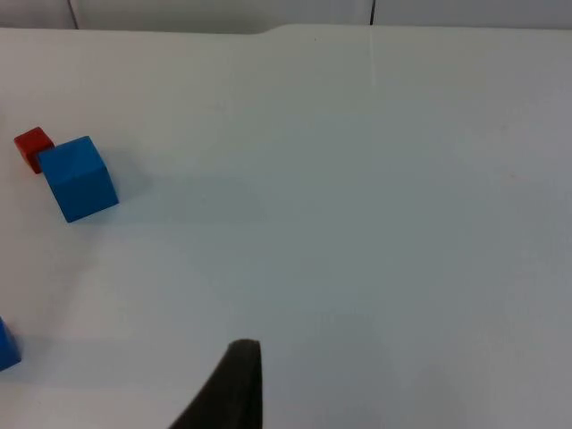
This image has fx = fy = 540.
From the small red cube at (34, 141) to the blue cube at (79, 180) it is 9.7 cm.
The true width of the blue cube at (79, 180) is 4.8 cm.
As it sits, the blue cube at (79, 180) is 5.0 cm tall.
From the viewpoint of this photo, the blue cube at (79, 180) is 47.7 cm away.
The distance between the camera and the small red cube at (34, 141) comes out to 53.4 cm.
